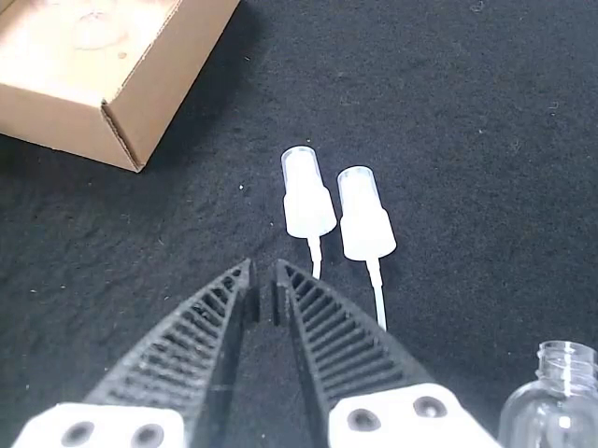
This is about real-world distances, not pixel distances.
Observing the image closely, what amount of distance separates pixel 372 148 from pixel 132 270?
0.447 feet

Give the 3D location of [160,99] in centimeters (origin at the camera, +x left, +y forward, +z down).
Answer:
(6.9, 22.1, -6.3)

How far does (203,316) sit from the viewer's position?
0.343ft

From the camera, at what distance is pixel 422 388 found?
0.08 metres

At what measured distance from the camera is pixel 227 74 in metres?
0.26

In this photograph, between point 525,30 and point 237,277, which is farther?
point 525,30

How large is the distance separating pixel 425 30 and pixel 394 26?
0.063 feet

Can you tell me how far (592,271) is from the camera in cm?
19.4

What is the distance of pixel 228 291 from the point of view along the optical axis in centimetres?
11.5

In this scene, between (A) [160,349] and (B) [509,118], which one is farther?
(B) [509,118]

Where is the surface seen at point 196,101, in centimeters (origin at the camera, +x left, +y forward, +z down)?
(5.6, 24.6, -6.9)

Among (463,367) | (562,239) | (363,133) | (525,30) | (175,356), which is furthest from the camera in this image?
(525,30)

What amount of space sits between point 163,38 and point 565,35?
0.24 meters

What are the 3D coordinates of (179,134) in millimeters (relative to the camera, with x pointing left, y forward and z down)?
(63, 235, -47)

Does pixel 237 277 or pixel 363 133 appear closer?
pixel 237 277

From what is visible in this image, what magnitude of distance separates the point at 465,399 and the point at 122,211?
178mm

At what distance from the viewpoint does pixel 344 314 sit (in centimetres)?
10.5

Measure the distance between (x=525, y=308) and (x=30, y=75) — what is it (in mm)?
301

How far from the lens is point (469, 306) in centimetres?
18.7

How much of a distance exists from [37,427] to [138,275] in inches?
5.09

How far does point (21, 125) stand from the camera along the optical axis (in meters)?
0.22

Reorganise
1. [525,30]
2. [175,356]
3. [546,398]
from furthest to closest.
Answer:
[525,30]
[546,398]
[175,356]

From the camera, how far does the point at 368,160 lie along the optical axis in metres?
0.22
